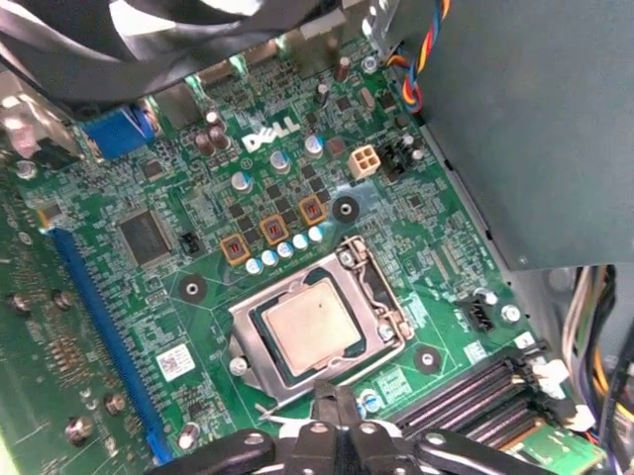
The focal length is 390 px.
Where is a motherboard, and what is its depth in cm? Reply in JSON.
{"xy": [271, 251], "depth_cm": 16.6}
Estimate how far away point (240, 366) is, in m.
0.162
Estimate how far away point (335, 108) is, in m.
0.184
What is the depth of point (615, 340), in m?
0.181
